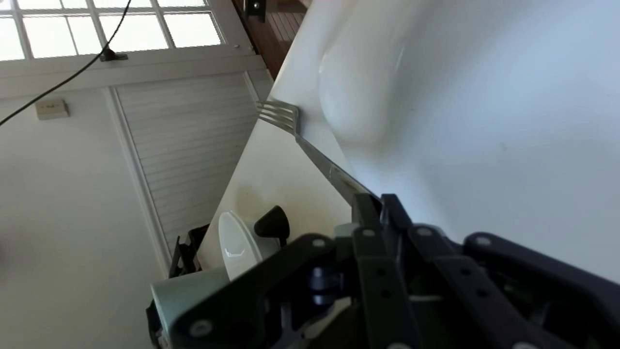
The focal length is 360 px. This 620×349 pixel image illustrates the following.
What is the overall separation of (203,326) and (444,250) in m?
0.077

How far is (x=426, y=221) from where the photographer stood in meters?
0.196

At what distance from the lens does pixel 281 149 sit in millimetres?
340

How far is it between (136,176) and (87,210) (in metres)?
0.264

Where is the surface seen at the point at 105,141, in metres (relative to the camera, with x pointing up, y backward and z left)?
(0.181, -1.800, 1.046)

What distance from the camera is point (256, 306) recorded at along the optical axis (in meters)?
0.091

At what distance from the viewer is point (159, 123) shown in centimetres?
194.5

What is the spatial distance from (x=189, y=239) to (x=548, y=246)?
85.6cm

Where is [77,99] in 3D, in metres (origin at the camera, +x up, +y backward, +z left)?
(0.397, -1.823, 1.205)

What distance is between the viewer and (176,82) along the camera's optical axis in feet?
6.855

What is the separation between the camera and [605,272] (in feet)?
0.647

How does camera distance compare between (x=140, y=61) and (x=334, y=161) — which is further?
(x=140, y=61)

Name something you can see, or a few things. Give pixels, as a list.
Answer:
- fork (334, 173)

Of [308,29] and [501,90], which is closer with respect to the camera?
[501,90]

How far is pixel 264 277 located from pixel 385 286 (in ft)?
0.113

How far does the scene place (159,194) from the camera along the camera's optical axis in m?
1.797

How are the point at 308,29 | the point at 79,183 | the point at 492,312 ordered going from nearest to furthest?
the point at 492,312
the point at 308,29
the point at 79,183

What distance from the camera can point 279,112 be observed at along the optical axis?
0.320 meters
